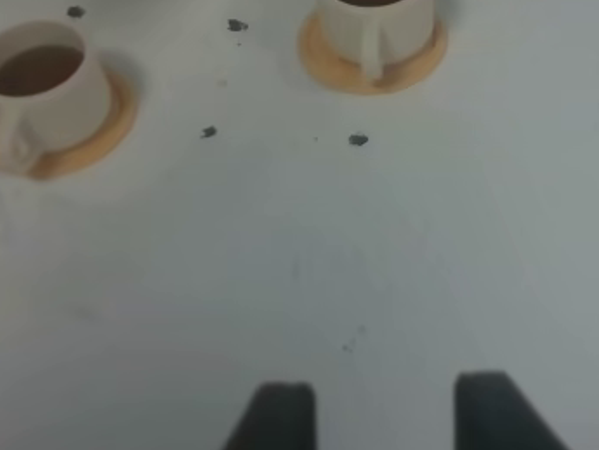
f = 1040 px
How far away does the surface at (308,221) sit from the point where this was shot?
roughly 44.7 cm

What's the depth of the surface at (184,167) in this frame?
roughly 46.7 cm

What depth would a depth sensor at the camera report for the surface at (297,30)?
roughly 51.7 cm

Is the surface at (144,39) nearer the camera than the surface at (401,346), or is it the reverse?
the surface at (401,346)

How much distance separates the camera from the surface at (257,202)?
roughly 45.4 cm

Tell me the distance from the viewpoint to the surface at (103,115).
roughly 47.1 cm

